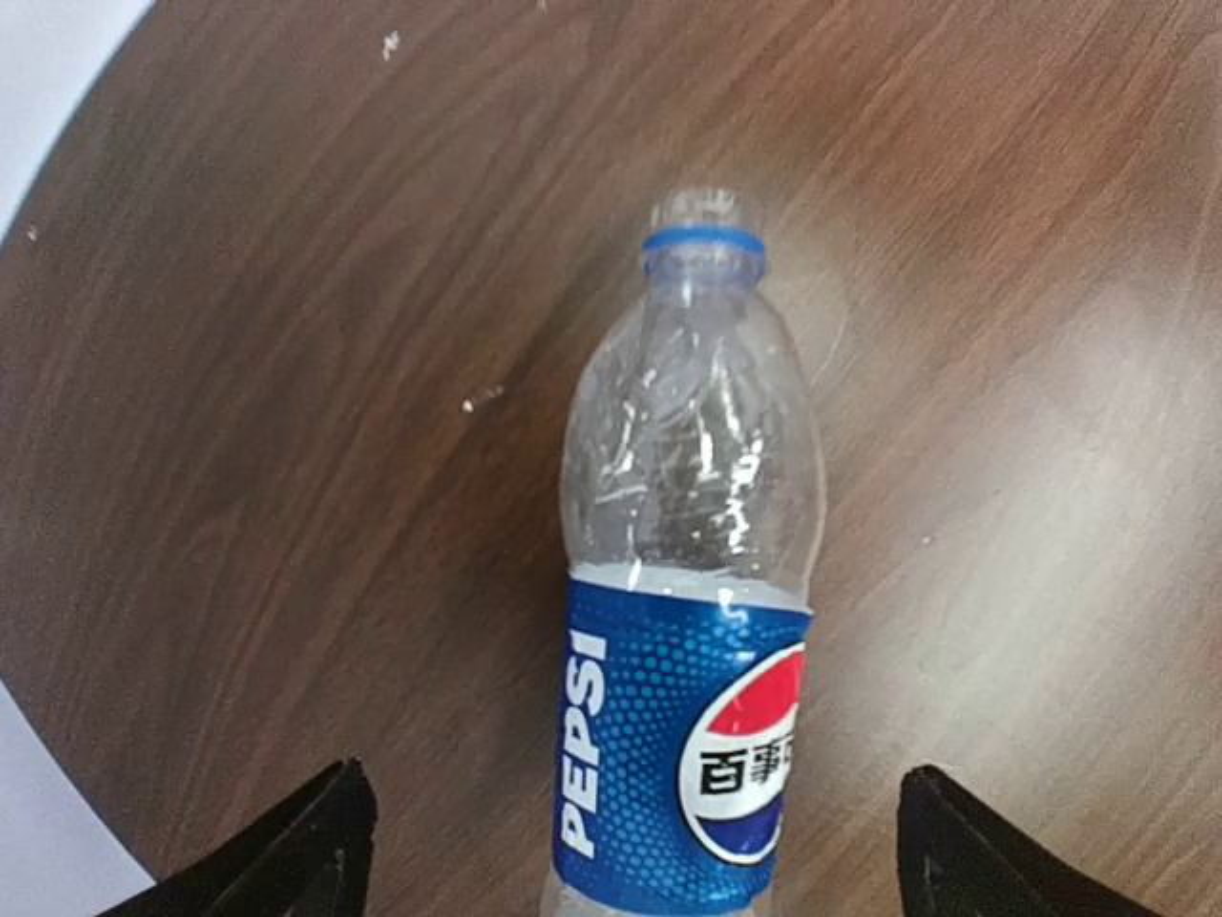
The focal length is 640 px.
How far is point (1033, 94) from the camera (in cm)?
16.3
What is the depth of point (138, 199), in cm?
19.8
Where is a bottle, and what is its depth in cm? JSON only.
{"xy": [694, 459], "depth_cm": 13.2}
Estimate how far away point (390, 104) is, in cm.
18.5
